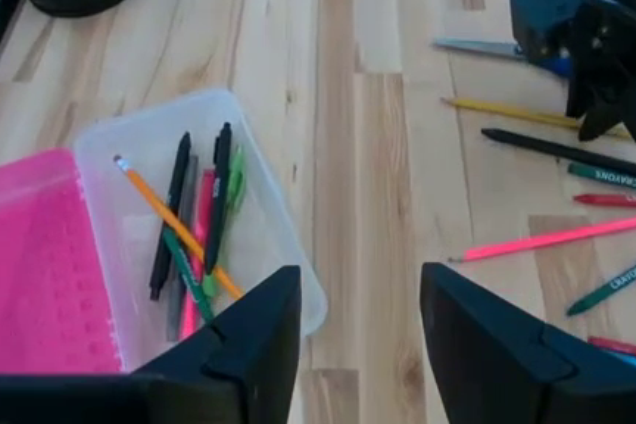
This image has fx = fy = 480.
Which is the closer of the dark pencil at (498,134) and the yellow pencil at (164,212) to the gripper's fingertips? yellow pencil
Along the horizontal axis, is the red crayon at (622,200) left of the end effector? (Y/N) N.
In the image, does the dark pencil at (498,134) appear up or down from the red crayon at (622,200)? up
